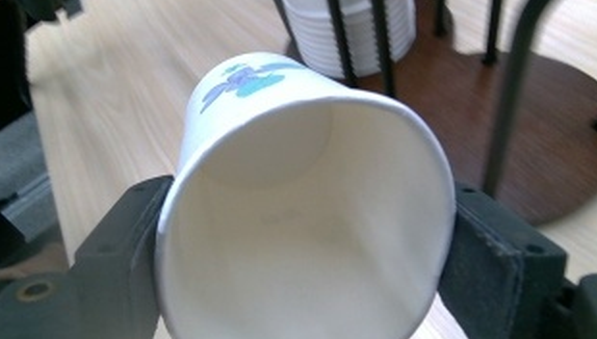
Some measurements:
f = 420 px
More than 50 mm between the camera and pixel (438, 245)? Yes
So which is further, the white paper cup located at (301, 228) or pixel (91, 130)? Pixel (91, 130)
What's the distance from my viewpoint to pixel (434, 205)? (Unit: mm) 90 mm
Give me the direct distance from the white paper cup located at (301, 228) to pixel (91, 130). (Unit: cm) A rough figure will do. 25 cm
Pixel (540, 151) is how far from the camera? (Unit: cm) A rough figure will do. 20 cm
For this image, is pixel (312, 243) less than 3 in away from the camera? No
